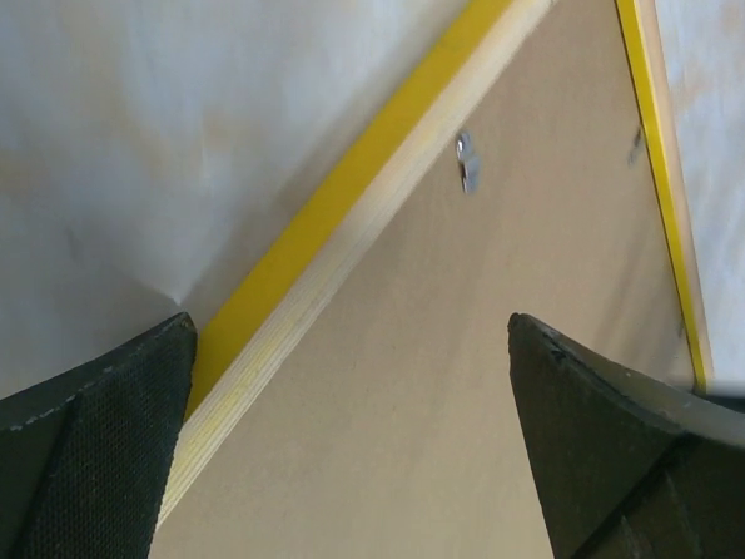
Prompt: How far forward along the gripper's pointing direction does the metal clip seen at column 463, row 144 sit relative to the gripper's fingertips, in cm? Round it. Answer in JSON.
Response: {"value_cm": 8}

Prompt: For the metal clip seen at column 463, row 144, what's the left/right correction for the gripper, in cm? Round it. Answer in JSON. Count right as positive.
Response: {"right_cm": 4}

